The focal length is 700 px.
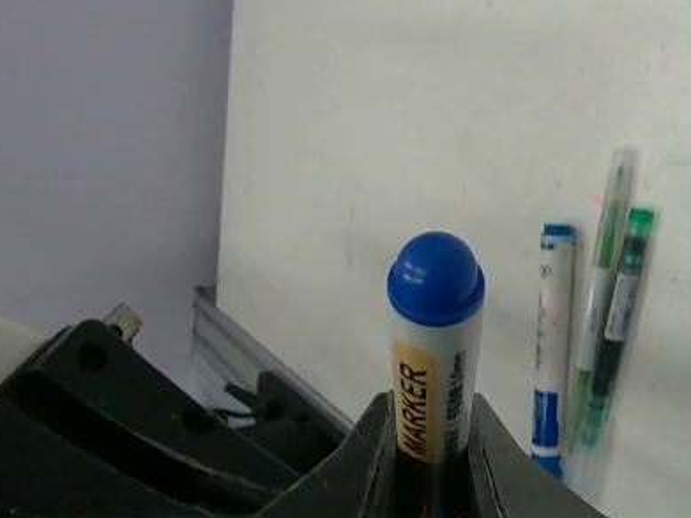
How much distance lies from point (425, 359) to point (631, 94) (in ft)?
0.81

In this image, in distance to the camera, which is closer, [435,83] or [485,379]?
[485,379]

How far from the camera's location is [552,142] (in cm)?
33.1

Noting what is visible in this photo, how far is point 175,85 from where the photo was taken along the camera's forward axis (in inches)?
28.65

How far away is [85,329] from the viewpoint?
0.20 metres

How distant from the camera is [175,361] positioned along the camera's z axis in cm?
80.1

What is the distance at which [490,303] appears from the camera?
0.38 meters

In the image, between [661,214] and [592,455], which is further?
[592,455]

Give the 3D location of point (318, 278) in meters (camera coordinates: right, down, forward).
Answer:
(-0.019, 0.015, 0.548)

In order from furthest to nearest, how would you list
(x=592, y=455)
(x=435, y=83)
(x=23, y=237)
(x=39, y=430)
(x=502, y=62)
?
(x=23, y=237)
(x=435, y=83)
(x=502, y=62)
(x=592, y=455)
(x=39, y=430)

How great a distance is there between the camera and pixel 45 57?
668 millimetres

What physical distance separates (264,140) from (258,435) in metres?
0.26

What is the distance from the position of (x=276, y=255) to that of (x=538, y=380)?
1.087 feet

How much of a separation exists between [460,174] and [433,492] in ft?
0.98

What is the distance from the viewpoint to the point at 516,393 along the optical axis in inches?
14.07

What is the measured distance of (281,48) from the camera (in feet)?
1.95

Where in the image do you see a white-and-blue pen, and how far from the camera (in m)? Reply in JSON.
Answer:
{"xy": [552, 342], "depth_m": 0.318}

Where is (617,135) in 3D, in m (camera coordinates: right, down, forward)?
(0.120, -0.055, 0.297)
